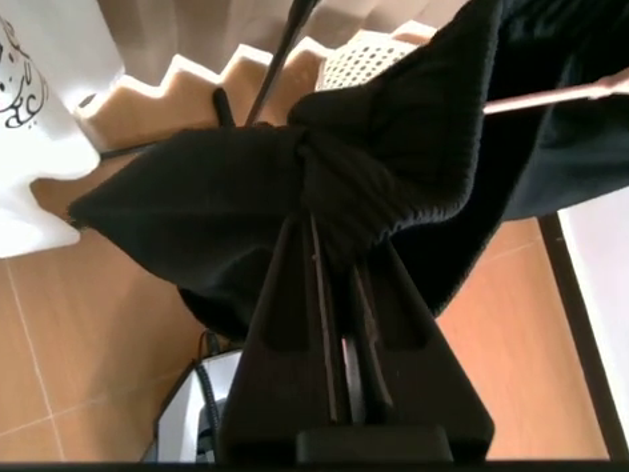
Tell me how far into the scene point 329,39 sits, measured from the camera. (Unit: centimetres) 139.1 cm or so.
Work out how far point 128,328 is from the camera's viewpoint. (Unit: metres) Approximately 1.179 m.
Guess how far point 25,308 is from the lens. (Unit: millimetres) 1118 mm or so.
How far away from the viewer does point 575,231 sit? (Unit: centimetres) I'd say 143.5 cm.
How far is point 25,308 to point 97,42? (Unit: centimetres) About 75.9 cm apart.
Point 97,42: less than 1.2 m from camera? yes
